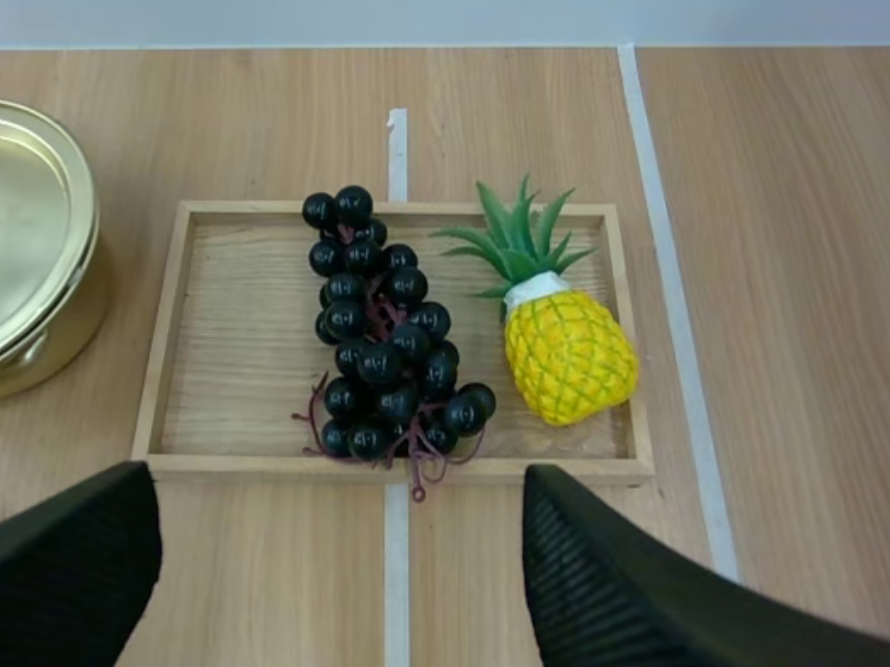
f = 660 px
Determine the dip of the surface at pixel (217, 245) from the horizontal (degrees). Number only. 2
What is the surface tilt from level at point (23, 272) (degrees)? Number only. 5
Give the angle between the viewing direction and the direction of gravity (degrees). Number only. 23
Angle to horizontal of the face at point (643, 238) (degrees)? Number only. 0
